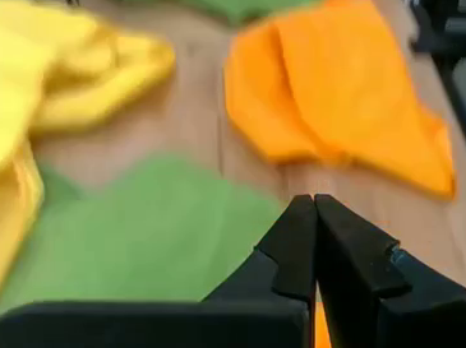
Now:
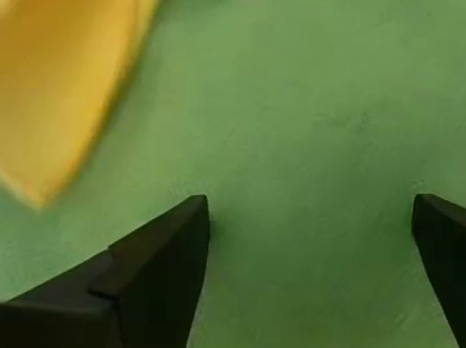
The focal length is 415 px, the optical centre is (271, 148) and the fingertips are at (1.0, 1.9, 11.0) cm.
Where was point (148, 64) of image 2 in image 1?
[35, 238]
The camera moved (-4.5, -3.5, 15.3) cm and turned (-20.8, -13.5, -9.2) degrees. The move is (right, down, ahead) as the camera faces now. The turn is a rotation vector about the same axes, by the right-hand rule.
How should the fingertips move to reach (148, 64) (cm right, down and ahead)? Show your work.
Same point in image 1: (35, 238)
Lens distortion: small
Corrected for the turn = (35, 238) rotated by (20.8, 13.5, 9.2) degrees = (152, 56)
Disparity in y = 56 - 64 = -8 px, too small to triangulate
Depth ~ 14.2 cm
Right of the camera = (x - centre x) * depth / focal length = (148 - 271) * 14.2 / 415 = -4.2 cm
Down from the camera = (y - centre y) * depth / focal length = (64 - 148) * 14.2 / 415 = -2.9 cm
From the fingertips = (right, down, depth) - fingertips = (-4.2, -2.9, 14.2) - (1.0, 1.9, 11.0) = (-5.2, -4.8, 3.2) cm
Would closing now pinch that exact spot? no
